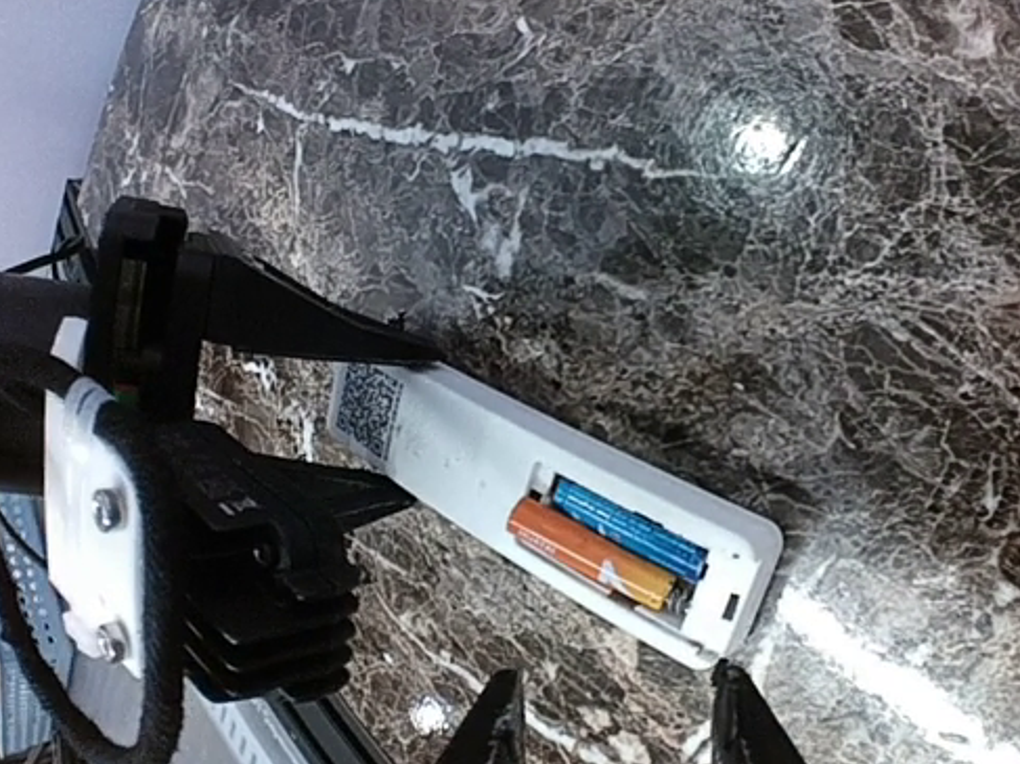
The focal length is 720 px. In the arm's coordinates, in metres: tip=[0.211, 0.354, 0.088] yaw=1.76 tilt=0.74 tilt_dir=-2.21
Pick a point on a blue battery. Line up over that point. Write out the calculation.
Blue battery: pixel (641, 536)
Where the gripper would land: (778, 585)
Error right in the image ≈ -0.030 m
Error up in the image ≈ 0.011 m
Image right, in the arm's axes = (cos(yaw), sin(yaw)) = (cos(1.76), sin(1.76)) = (-0.188, 0.982)
Image up, in the arm's axes = (-sin(yaw), cos(yaw)) = (-0.982, -0.188)
Move = error right × image right + error up × image up = -0.030 × (-0.188, 0.982) + 0.011 × (-0.982, -0.188) = (-0.005, -0.032) m
New position = tip + move = (0.211, 0.354) + (-0.005, -0.032) = (0.206, 0.322) m
Distance to move = √((-0.005)² + (-0.032)²) = 0.032 m
Lined up already (within 0.02 m)? 0.032 ≥ 0.02, so no
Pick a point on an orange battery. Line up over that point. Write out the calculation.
Orange battery: pixel (539, 526)
Where the gripper would land: (778, 585)
Error right in the image ≈ -0.056 m
Error up in the image ≈ 0.011 m
Image right, in the arm's axes = (cos(yaw), sin(yaw)) = (cos(1.76), sin(1.76)) = (-0.188, 0.982)
Image up, in the arm's axes = (-sin(yaw), cos(yaw)) = (-0.982, -0.188)
Move = error right × image right + error up × image up = -0.056 × (-0.188, 0.982) + 0.011 × (-0.982, -0.188) = (0.000, -0.057) m
New position = tip + move = (0.211, 0.354) + (0.000, -0.057) = (0.211, 0.297) m
Distance to move = √(0.000² + (-0.057)²) = 0.057 m
Lined up already (within 0.02 m)? 0.057 ≥ 0.02, so no
